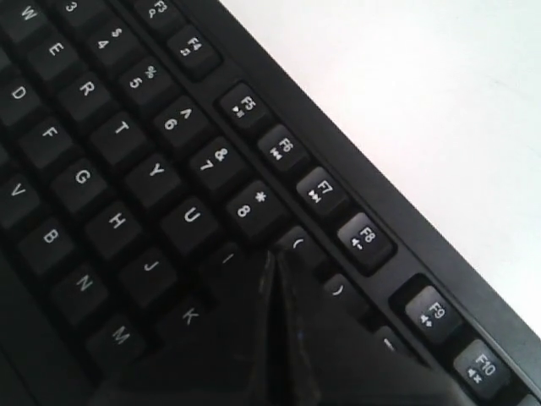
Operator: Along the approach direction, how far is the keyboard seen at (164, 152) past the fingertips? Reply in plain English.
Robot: Around 3.2 centimetres forward.
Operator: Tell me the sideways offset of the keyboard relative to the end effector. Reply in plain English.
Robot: 3.6 centimetres left.
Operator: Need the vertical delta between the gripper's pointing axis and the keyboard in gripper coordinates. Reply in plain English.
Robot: 3.6 centimetres up relative to the gripper axis.
